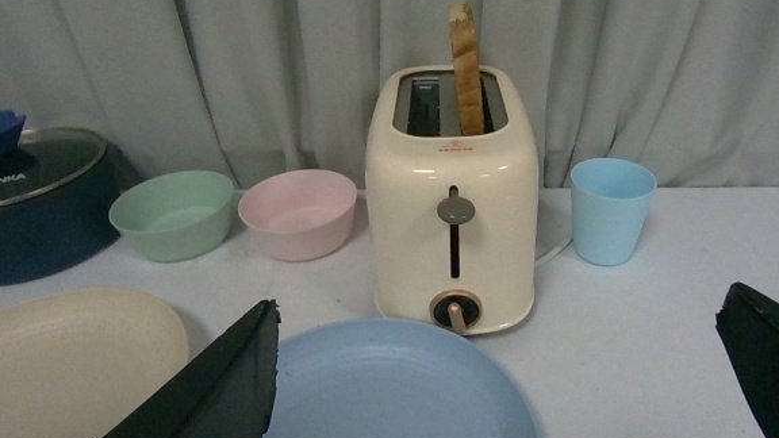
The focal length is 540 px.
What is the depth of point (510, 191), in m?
0.366
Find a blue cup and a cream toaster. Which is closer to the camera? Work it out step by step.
Blue cup: pixel (605, 229), depth ≈ 48.4 cm
Cream toaster: pixel (452, 196), depth ≈ 35.3 cm
Comparison: 35.3 < 48.4
Closer: cream toaster
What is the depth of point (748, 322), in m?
0.089
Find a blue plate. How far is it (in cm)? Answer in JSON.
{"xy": [392, 408], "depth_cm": 37.4}
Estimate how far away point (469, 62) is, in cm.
40.6
